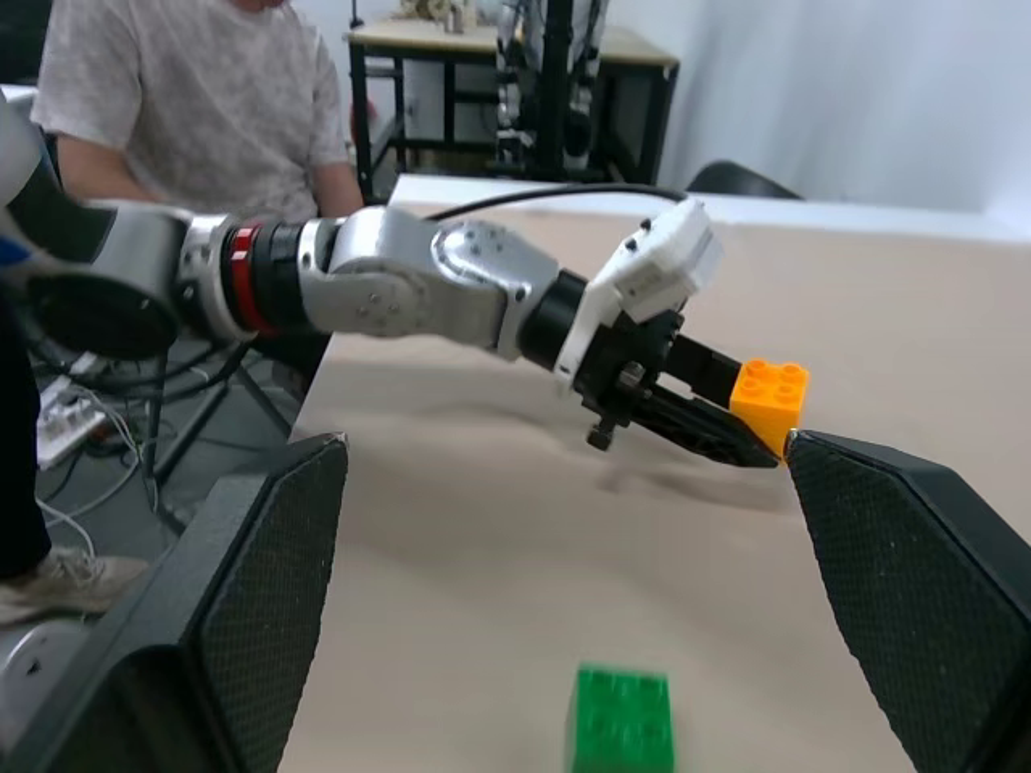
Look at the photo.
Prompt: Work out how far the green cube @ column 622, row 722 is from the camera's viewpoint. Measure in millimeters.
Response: 195 millimeters.

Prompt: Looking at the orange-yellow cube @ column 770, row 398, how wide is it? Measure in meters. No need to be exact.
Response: 0.03 meters.

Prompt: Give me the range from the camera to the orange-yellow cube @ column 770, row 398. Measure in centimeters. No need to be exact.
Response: 32 centimeters.

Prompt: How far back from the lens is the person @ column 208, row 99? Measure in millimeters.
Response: 952 millimeters.

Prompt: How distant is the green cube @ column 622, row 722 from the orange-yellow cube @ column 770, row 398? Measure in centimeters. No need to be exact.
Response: 19 centimeters.

